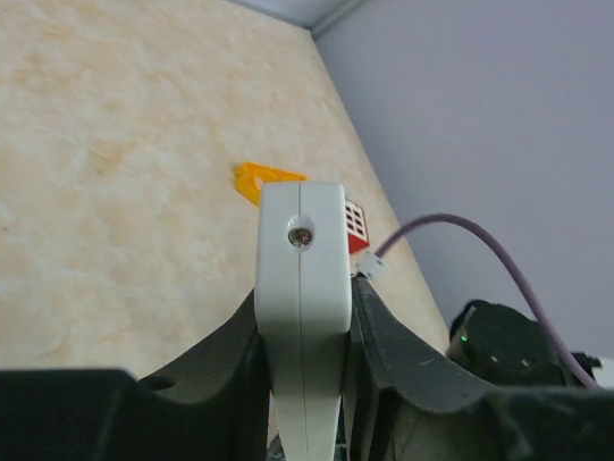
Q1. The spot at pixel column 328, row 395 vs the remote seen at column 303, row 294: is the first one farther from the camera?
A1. yes

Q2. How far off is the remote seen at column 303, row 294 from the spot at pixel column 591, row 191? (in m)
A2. about 0.801 metres

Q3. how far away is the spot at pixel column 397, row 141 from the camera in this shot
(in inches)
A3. about 36.1 inches

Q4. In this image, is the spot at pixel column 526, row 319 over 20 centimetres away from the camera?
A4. yes

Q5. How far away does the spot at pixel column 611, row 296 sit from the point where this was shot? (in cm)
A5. about 76.6 centimetres

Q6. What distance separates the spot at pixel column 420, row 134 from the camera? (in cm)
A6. about 89.3 centimetres

